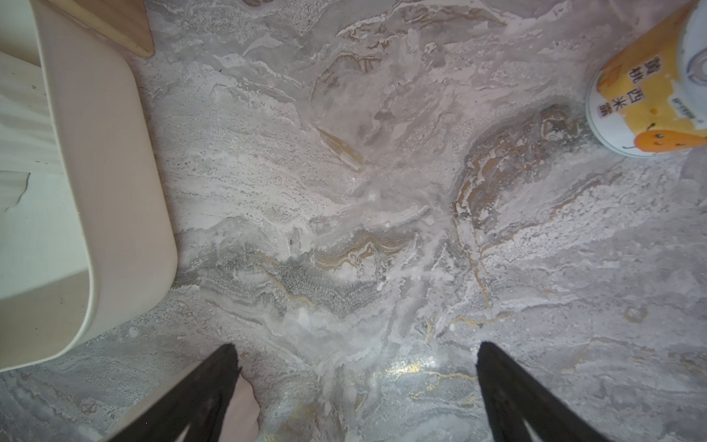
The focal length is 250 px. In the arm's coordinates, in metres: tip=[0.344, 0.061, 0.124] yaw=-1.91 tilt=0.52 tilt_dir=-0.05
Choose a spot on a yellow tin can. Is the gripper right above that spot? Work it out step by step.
Yellow tin can: pixel (646, 94)
Where the gripper would land: (377, 287)
Error right in the picture ≈ 0.155 m
Error up in the picture ≈ 0.118 m
Picture right, in the arm's axes = (cos(yaw), sin(yaw)) = (cos(-1.91), sin(-1.91)) = (-0.333, -0.943)
Picture up, in the arm's axes = (-sin(yaw), cos(yaw)) = (0.943, -0.333)
Move = error right × picture right + error up × picture up = 0.155 × (-0.333, -0.943) + 0.118 × (0.943, -0.333) = (0.060, -0.185) m
New position = tip + move = (0.344, 0.061) + (0.060, -0.185) = (0.404, -0.124) m
Distance to move = √(0.060² + (-0.185)²) = 0.194 m
Lined up (within 0.02 m)? 0.194 ≥ 0.02, so no
